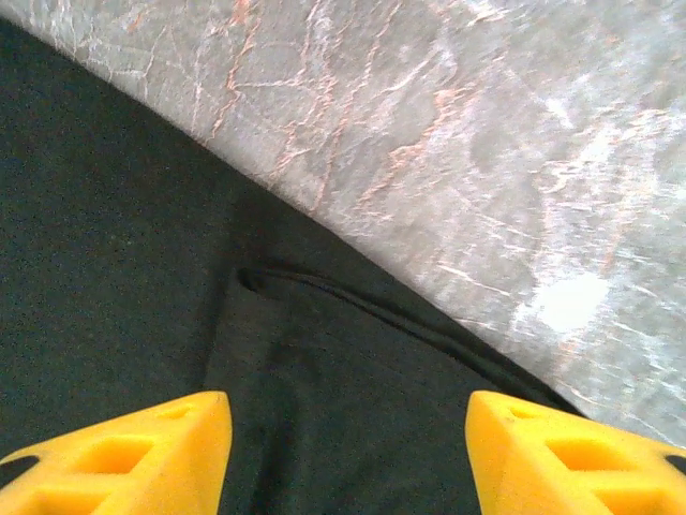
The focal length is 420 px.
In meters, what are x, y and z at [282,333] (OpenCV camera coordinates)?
(-0.024, 0.029, 0.154)

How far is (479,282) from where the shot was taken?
149 mm

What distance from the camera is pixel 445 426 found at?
16.1cm

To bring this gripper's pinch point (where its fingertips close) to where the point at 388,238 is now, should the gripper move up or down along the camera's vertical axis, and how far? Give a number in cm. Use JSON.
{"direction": "up", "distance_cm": 4.0}

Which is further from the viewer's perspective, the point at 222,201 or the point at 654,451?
the point at 222,201

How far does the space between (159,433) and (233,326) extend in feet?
0.273

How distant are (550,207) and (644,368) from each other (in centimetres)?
7.3

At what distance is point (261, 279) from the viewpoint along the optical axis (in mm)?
149

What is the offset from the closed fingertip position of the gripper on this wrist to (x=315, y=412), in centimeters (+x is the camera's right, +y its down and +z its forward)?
(-1.2, 2.5, 6.6)

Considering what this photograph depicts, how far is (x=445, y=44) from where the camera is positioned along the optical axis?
5.24 inches

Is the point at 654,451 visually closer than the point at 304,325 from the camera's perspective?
Yes

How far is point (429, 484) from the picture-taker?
0.166 metres

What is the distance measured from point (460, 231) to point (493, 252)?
0.014m

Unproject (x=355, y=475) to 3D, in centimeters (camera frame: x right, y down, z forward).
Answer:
(0.3, 8.8, 16.6)

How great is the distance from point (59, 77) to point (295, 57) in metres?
0.078

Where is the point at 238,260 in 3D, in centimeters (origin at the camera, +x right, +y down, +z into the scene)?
(-3.8, 0.2, 14.8)

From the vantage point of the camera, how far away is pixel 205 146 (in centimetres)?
14.0

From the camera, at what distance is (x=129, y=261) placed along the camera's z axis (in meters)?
0.149

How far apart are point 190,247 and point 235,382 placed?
0.174 ft

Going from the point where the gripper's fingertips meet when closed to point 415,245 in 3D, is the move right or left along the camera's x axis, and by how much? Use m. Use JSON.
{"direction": "right", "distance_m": 0.023}

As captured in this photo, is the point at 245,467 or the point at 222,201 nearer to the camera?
the point at 222,201

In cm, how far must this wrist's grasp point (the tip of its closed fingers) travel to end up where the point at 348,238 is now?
6.7

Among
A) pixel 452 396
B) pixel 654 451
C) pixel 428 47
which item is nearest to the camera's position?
pixel 654 451

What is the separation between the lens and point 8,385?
0.159 m

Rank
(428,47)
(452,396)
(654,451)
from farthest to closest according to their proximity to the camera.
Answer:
1. (452,396)
2. (428,47)
3. (654,451)

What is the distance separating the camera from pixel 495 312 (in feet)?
0.498

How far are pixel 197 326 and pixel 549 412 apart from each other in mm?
120
